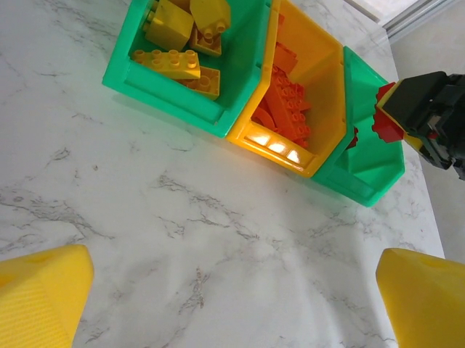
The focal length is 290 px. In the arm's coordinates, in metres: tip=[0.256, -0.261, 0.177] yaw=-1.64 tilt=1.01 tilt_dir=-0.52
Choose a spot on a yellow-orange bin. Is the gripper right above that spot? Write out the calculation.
Yellow-orange bin: at (318, 70)
Spot straight below the gripper: (115, 268)
Offset right in the picture ≈ 0.214 m
Offset up in the picture ≈ 0.262 m
Picture right, in the arm's axes = (cos(yaw), sin(yaw)) = (cos(-1.64), sin(-1.64)) = (-0.069, -0.998)
Picture up, in the arm's axes = (-sin(yaw), cos(yaw)) = (0.998, -0.069)
Move = offset right × picture right + offset up × picture up = 0.214 × (-0.069, -0.998) + 0.262 × (0.998, -0.069) = (0.247, -0.232) m
Target = tip + move = (0.256, -0.261) + (0.247, -0.232) = (0.503, -0.493) m
Distance to move = √(0.247² + (-0.232)²) = 0.339 m
Lined up (within 0.02 m)? 0.339 ≥ 0.02, so no
